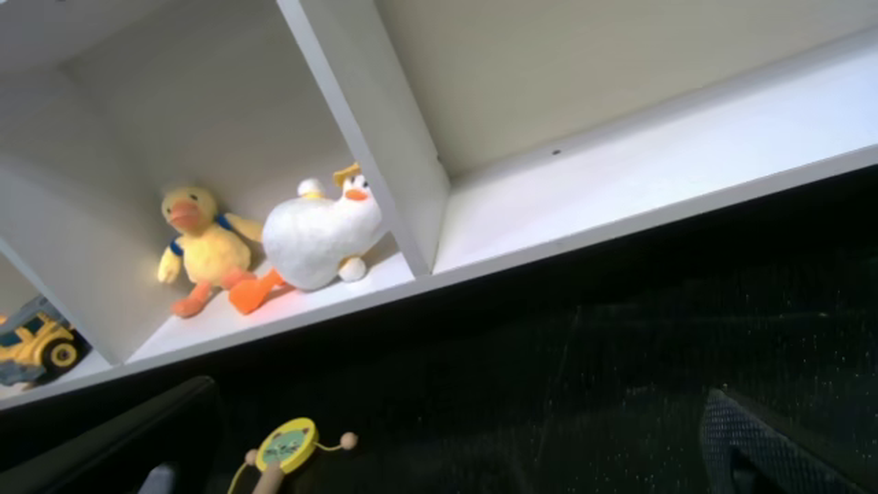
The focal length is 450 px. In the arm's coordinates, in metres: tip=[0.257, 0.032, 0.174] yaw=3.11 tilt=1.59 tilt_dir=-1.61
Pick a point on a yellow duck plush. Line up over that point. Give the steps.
Yellow duck plush: pixel (199, 240)
Where the gripper would land: below the image
Gap right in the image ≈ -0.271 m
Gap up in the image ≈ 0.330 m
Image right, in the arm's axes = (cos(yaw), sin(yaw)) = (cos(3.11), sin(3.11)) = (-1.000, 0.032)
Image up, in the arm's axes = (-sin(yaw), cos(yaw)) = (-0.032, -1.000)
Move = gap right × image right + gap up × image up = -0.271 × (-1.000, 0.032) + 0.330 × (-0.032, -1.000) = (0.260, -0.339) m
Goal = tip + move = (0.257, 0.032) + (0.260, -0.339) = (0.517, -0.307) m
Length of the move = √(0.260² + (-0.339)²) = 0.427 m
Lined up already (within 0.02 m)? 0.427 ≥ 0.02, so no
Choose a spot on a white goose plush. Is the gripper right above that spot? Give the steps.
White goose plush: pixel (318, 231)
Where the gripper would land: below the image
Gap right in the image ≈ -0.114 m
Gap up in the image ≈ 0.242 m
Image right, in the arm's axes = (cos(yaw), sin(yaw)) = (cos(3.11), sin(3.11)) = (-1.000, 0.032)
Image up, in the arm's axes = (-sin(yaw), cos(yaw)) = (-0.032, -1.000)
Move = gap right × image right + gap up × image up = -0.114 × (-1.000, 0.032) + 0.242 × (-0.032, -1.000) = (0.106, -0.246) m
Goal = tip + move = (0.257, 0.032) + (0.106, -0.246) = (0.363, -0.214) m
Length of the move = √(0.106² + (-0.246)²) = 0.268 m
Lined up (within 0.02 m)? 0.268 ≥ 0.02, so no
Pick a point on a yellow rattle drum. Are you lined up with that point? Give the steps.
Yellow rattle drum: pixel (284, 446)
Where the gripper would land: below the image
Gap right in the image ≈ -0.195 m
Gap up in the image ≈ 0.164 m
Image right, in the arm's axes = (cos(yaw), sin(yaw)) = (cos(3.11), sin(3.11)) = (-1.000, 0.032)
Image up, in the arm's axes = (-sin(yaw), cos(yaw)) = (-0.032, -1.000)
Move = gap right × image right + gap up × image up = -0.195 × (-1.000, 0.032) + 0.164 × (-0.032, -1.000) = (0.190, -0.170) m
Goal = tip + move = (0.257, 0.032) + (0.190, -0.170) = (0.447, -0.138) m
Length of the move = √(0.190² + (-0.170)²) = 0.255 m
Lined up (within 0.02 m)? 0.255 ≥ 0.02, so no
